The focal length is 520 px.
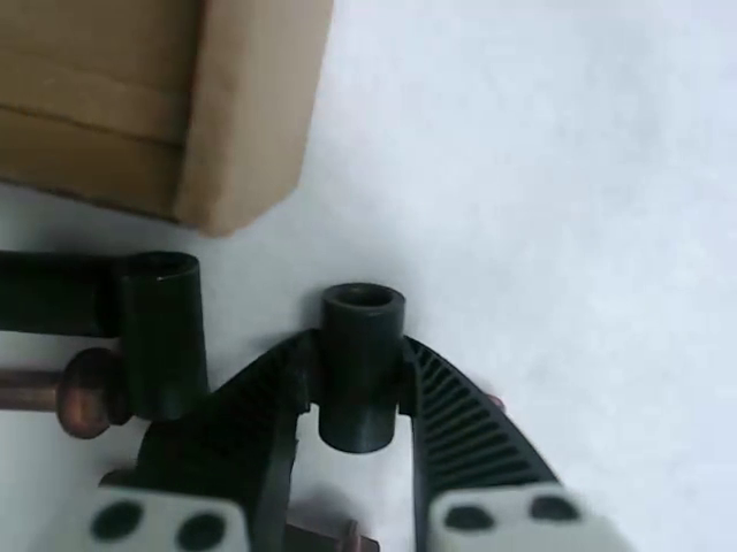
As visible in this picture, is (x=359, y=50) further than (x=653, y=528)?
No

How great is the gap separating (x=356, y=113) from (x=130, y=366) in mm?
80

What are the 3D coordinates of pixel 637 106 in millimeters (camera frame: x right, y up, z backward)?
(58, 38, -117)

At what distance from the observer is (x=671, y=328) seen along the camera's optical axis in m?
0.135

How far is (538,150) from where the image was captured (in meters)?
0.121

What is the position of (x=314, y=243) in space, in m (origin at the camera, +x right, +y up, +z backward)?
(-0.016, 0.008, -0.130)

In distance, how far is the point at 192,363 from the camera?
5.05 inches

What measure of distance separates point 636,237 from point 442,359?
0.185 feet

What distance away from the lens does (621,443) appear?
14.7 cm

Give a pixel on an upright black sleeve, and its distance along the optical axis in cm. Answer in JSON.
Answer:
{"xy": [361, 397], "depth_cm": 12.4}

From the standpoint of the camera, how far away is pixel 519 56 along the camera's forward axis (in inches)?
4.51

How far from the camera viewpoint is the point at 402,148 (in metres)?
0.122

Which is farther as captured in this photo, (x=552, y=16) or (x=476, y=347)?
(x=476, y=347)

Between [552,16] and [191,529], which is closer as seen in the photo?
[191,529]

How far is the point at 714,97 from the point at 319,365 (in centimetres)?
11.0

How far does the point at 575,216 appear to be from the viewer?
0.413 ft

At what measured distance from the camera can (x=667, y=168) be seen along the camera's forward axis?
12.2 centimetres

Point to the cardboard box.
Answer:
[230,104]

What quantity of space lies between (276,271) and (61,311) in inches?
1.93
